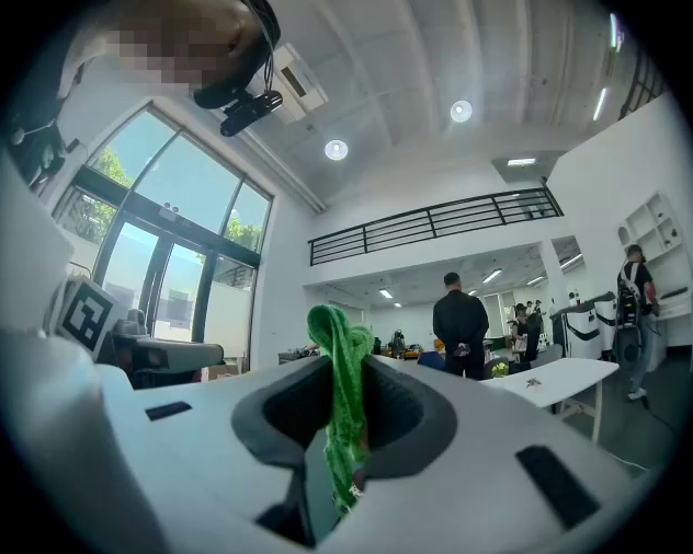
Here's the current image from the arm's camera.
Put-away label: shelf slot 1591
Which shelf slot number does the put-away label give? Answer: Slot 1591
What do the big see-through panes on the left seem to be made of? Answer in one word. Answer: Glass
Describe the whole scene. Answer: A gripper holds a green piece of fabric in the foreground of a bright, high-ceilinged room with white walls. Several people are standing further back near tables and equipment, below an upper level with a railing. Tall windows on the left let in daylight and show trees outside.
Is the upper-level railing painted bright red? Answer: No, it's black.
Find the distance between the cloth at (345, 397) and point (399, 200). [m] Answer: 4.19
